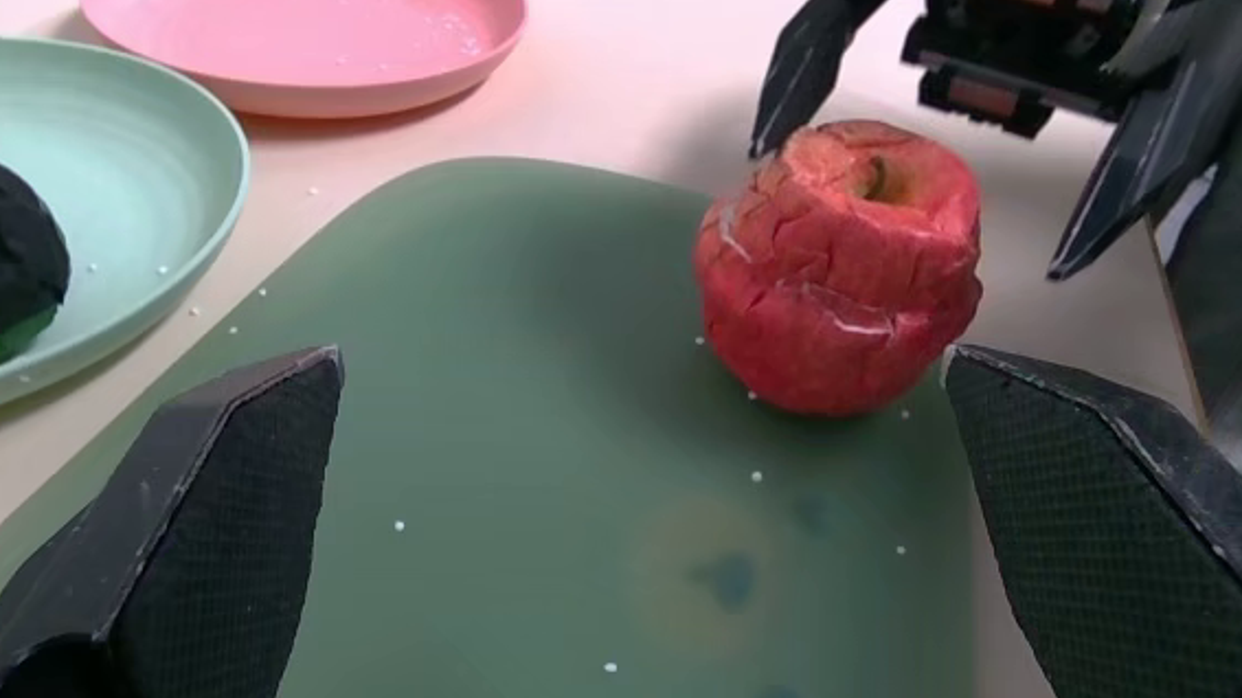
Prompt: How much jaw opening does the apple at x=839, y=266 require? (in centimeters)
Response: 7.8

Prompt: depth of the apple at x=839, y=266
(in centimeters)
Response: 20.6

